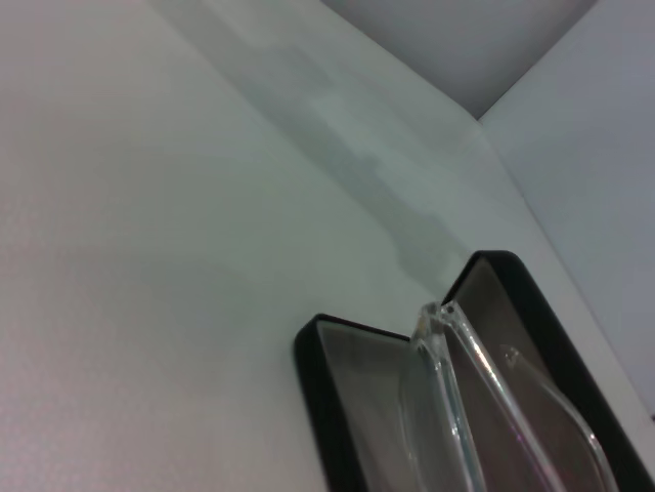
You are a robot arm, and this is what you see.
1. Give the depth of the case at (316, 379) relative to the camera. (in cm)
22.5
2. So how far away from us is the spot at (161, 258) in this picture? (in cm)
22.1
3. When you look at this photo, can you tell me which of the two, the spot at (243, 411) or the spot at (396, 331), is positioned farther away from the camera that took it?
spot at (396, 331)
4. depth of the spot at (627, 468)
(in cm)
17.8
5. Is the spot at (349, 58) nearer to the camera than the spot at (476, 127), or the other way round?
spot at (349, 58)
